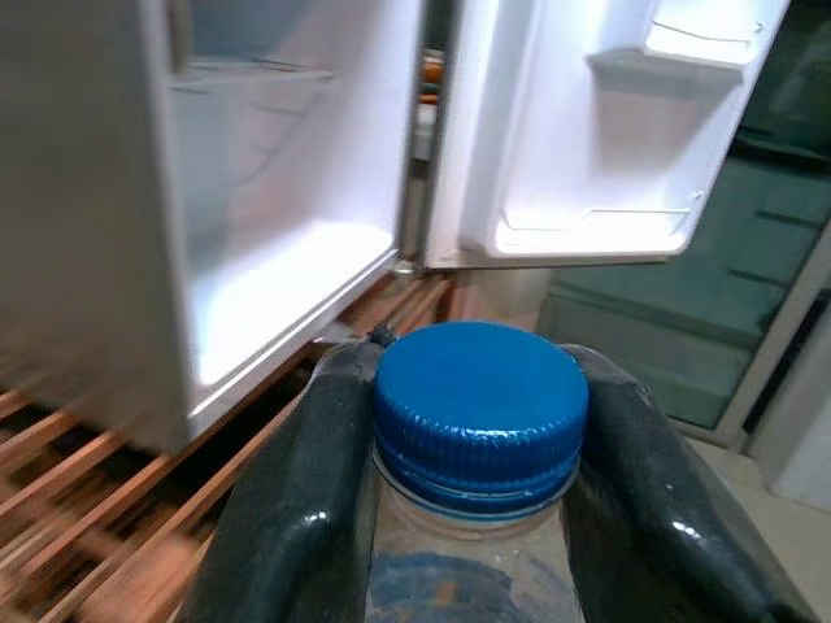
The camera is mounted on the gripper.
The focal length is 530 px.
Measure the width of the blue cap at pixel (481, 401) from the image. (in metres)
0.027 metres.
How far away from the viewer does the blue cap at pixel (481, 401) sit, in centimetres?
6.9 centimetres.
